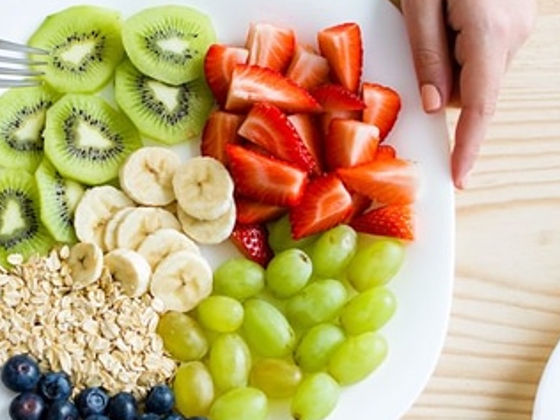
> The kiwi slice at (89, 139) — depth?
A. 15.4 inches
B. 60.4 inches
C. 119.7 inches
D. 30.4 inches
D
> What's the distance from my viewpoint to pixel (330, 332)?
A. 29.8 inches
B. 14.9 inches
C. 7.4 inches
A
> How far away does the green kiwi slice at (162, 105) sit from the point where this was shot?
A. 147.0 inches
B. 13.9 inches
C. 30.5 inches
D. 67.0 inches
C
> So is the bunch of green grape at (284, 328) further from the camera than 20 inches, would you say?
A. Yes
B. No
A
